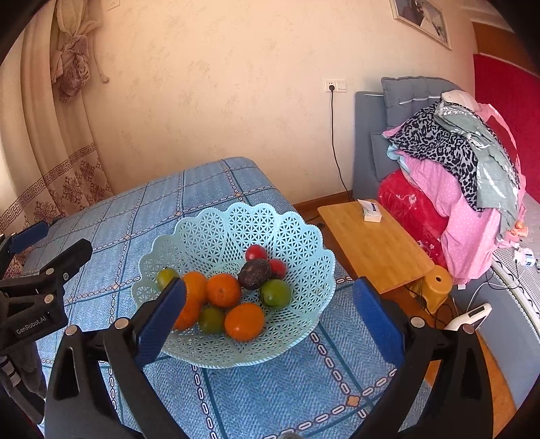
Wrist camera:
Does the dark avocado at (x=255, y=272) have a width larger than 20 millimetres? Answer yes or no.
Yes.

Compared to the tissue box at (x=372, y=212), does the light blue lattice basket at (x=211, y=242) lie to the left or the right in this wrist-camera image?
Left.

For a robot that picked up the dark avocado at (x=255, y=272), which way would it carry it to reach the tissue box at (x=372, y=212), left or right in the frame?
Right.

